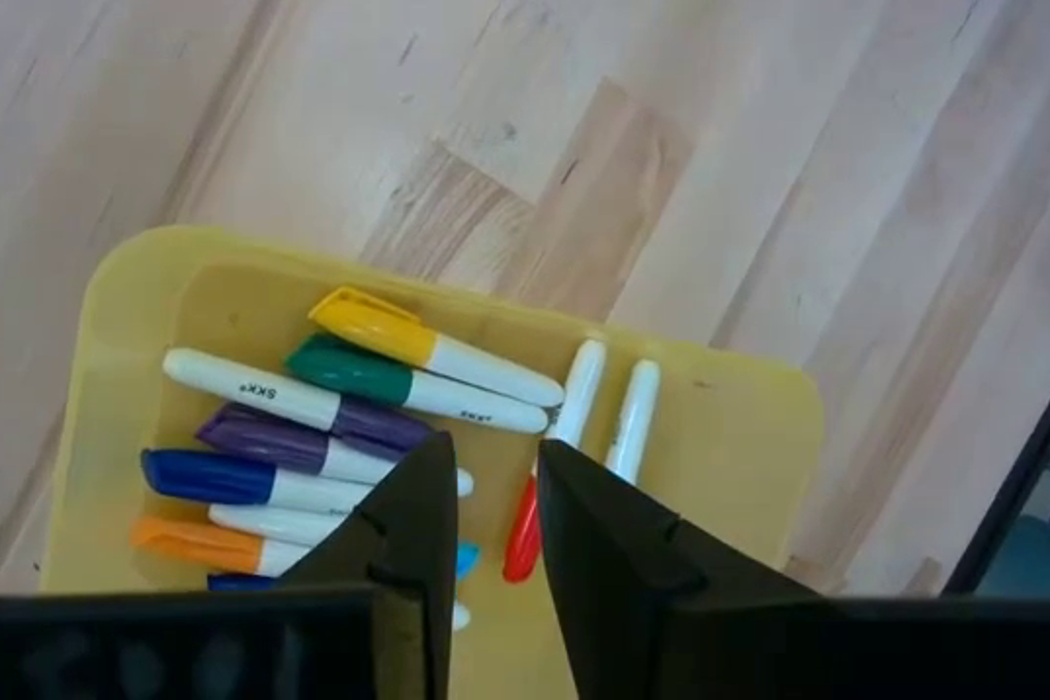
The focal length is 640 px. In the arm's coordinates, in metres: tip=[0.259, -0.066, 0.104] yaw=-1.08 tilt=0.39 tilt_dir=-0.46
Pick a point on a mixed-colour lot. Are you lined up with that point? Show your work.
Mixed-colour lot: pixel (345, 419)
Where the gripper would land: (391, 384)
Gap right in the image ≈ -0.013 m
Gap up in the image ≈ -0.010 m
Image right, in the arm's axes = (cos(yaw), sin(yaw)) = (cos(-1.08), sin(-1.08)) = (0.471, -0.882)
Image up, in the arm's axes = (-sin(yaw), cos(yaw)) = (0.882, 0.471)
Move = gap right × image right + gap up × image up = -0.013 × (0.471, -0.882) + (-0.010) × (0.882, 0.471) = (-0.015, 0.007) m
New position = tip + move = (0.259, -0.066) + (-0.015, 0.007) = (0.244, -0.059) m
Length of the move = √((-0.015)² + 0.007²) = 0.017 m
Lined up (within 0.02 m)? 0.017 < 0.02, so yes
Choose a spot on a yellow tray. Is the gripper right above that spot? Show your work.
Yellow tray: pixel (151, 290)
Where the gripper would land: (391, 384)
Gap right in the image ≈ -0.066 m
Gap up in the image ≈ 0.029 m
Image right, in the arm's axes = (cos(yaw), sin(yaw)) = (cos(-1.08), sin(-1.08)) = (0.471, -0.882)
Image up, in the arm's axes = (-sin(yaw), cos(yaw)) = (0.882, 0.471)
Move = gap right × image right + gap up × image up = -0.066 × (0.471, -0.882) + 0.029 × (0.882, 0.471) = (-0.006, 0.072) m
New position = tip + move = (0.259, -0.066) + (-0.006, 0.072) = (0.253, 0.006) m
Length of the move = √((-0.006)² + 0.072²) = 0.072 m
Lined up (within 0.02 m)? 0.072 ≥ 0.02, so no
